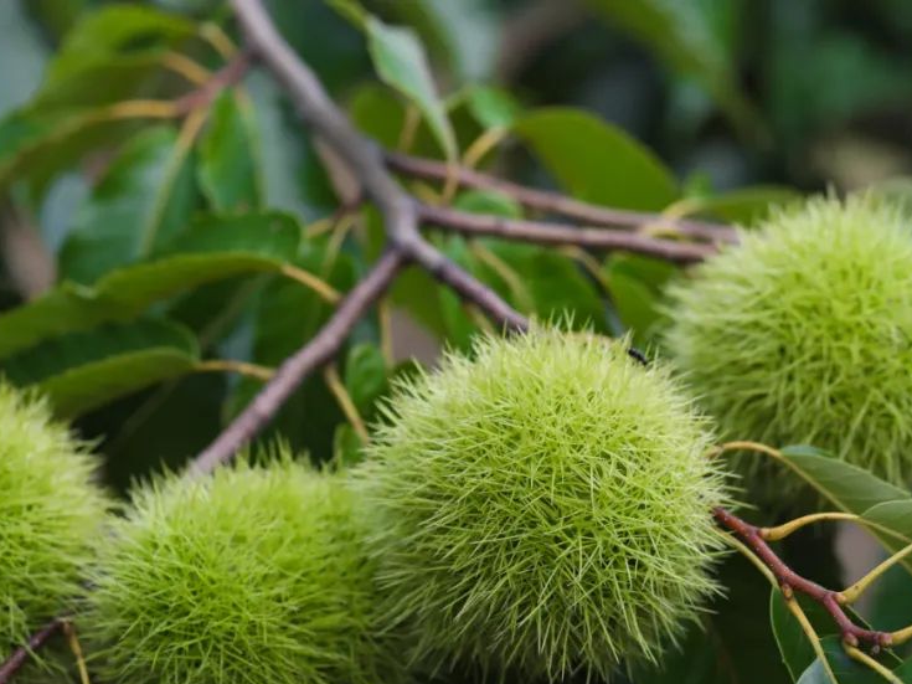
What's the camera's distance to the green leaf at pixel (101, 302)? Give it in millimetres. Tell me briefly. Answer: The range from the camera to the green leaf at pixel (101, 302) is 361 mm.
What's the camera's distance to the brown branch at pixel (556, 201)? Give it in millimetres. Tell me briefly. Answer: The range from the camera to the brown branch at pixel (556, 201) is 390 mm.
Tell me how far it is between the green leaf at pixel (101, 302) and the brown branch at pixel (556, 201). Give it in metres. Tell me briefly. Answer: Straight-line distance, the green leaf at pixel (101, 302) to the brown branch at pixel (556, 201): 0.10 m.
